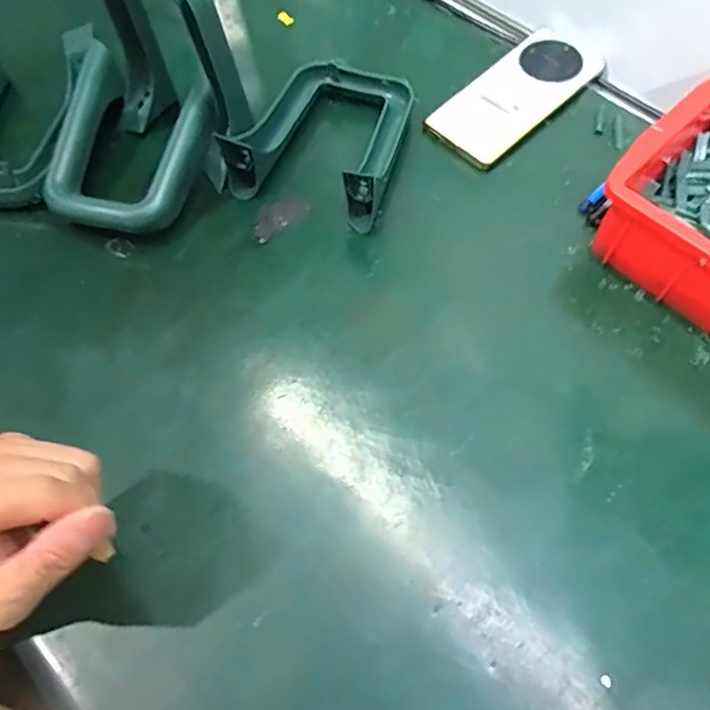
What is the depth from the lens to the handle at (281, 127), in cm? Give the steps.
Edge pixels: (216, 134), (389, 183)
True span across the view ≈ 15.0 cm
Span in the image = √((389 − 216)² + (183 − 134)²) = 180 px
Focal length ≈ 570 px
Depth = focal length × true span / span in the image = 570 × 15.0 / 180 = 47.5 cm
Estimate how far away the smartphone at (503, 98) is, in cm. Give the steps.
Edge pixels: (451, 147), (574, 44)
True span across the view ≈ 14.2 cm
Span in the image = √((574 − 451)² + (147 − 44)²) = 160 px
Depth = focal length × true span / span in the image = 570 × 14.2 / 160 = 50.6 cm
